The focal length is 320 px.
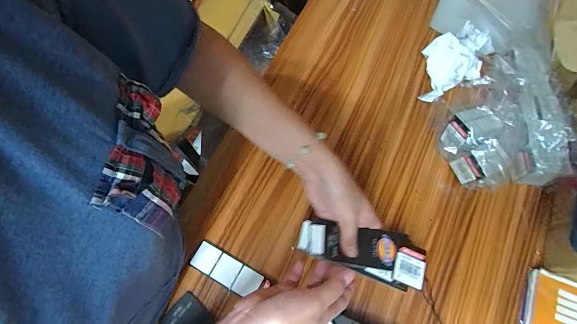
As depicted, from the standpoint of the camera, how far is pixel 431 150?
1.595 ft

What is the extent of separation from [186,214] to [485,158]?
41.5cm

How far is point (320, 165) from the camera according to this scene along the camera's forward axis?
0.342 meters

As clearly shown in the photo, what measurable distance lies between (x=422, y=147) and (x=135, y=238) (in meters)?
0.413

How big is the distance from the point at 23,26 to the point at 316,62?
453 mm

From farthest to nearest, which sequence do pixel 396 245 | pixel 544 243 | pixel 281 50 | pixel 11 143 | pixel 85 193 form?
1. pixel 281 50
2. pixel 544 243
3. pixel 396 245
4. pixel 85 193
5. pixel 11 143

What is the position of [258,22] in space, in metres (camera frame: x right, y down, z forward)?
(-0.057, -0.268, 0.623)

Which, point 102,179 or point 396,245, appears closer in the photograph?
point 102,179

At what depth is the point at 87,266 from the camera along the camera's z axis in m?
0.197

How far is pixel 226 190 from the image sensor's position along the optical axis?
0.485 m

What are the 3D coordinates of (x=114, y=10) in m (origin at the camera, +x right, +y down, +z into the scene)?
(-0.111, -0.097, 0.207)

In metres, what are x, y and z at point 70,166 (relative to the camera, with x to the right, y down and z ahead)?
(-0.115, 0.003, 0.172)

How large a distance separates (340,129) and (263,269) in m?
0.240

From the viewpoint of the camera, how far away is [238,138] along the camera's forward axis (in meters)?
0.496

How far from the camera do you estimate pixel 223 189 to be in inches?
19.17

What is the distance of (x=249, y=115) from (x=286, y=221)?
0.179 m

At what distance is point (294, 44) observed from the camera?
56.7cm

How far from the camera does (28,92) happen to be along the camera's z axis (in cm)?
15.2

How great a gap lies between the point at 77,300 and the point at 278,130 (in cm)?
22.2

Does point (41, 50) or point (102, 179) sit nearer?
point (41, 50)

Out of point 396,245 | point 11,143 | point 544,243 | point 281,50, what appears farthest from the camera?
point 281,50

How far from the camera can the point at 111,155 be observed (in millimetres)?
192

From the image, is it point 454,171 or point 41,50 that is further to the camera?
point 454,171
